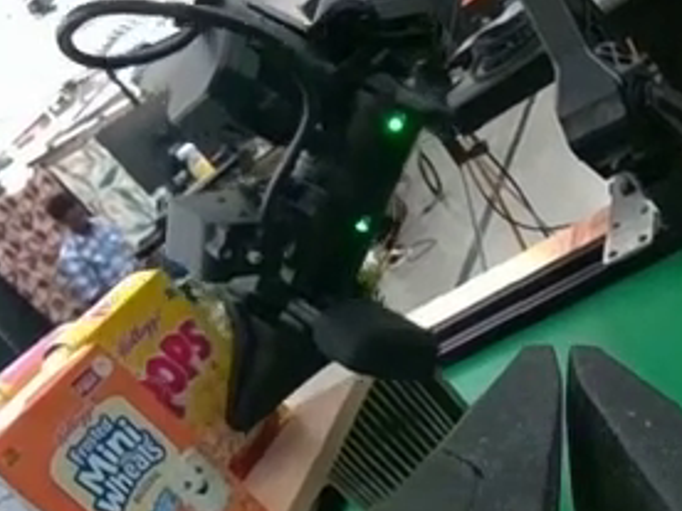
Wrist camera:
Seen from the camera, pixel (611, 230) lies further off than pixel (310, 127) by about 300 mm.
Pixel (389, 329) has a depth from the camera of 400 mm.
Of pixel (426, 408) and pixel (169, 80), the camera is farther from pixel (426, 408).
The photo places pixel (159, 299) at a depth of 433 mm.
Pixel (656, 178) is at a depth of 636 mm.
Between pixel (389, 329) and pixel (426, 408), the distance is 261 mm.
